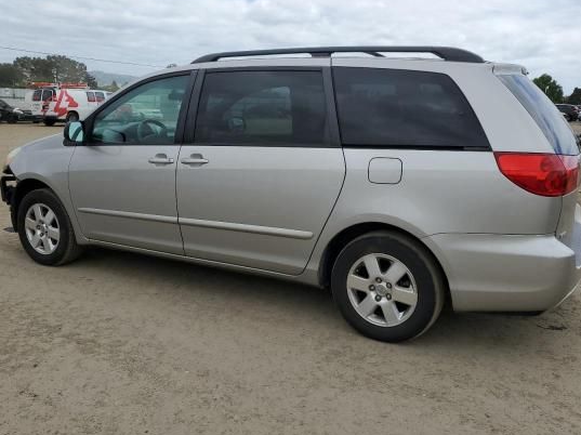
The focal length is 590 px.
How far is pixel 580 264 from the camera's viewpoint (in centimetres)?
331

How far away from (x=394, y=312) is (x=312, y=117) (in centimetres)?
132

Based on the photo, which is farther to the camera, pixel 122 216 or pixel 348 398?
pixel 122 216

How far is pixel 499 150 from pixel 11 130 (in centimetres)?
2693

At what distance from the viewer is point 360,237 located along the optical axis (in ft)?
11.6

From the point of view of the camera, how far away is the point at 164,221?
14.1 feet

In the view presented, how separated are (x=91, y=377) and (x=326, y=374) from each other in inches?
49.4

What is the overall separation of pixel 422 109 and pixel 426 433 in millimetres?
1785

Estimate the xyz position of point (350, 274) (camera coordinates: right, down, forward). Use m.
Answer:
(0.37, 0.35, 3.60)

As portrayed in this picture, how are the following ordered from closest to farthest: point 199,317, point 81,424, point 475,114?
point 81,424, point 475,114, point 199,317

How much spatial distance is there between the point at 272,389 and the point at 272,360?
1.08 ft

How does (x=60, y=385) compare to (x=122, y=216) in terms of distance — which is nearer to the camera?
(x=60, y=385)

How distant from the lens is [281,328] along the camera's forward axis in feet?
12.6

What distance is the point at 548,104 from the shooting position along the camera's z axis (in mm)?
3638

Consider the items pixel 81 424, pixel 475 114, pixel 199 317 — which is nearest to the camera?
pixel 81 424

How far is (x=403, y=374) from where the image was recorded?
126 inches

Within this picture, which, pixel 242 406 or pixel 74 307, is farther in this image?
pixel 74 307

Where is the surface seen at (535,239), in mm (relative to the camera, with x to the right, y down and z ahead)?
(1316, 119, 3109)

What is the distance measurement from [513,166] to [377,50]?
3.93 ft

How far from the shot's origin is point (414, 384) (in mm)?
3104

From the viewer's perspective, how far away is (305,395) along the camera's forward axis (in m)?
3.00

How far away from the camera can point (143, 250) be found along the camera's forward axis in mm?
4580

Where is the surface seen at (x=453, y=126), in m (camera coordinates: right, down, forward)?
(0.93, -0.52, 3.30)
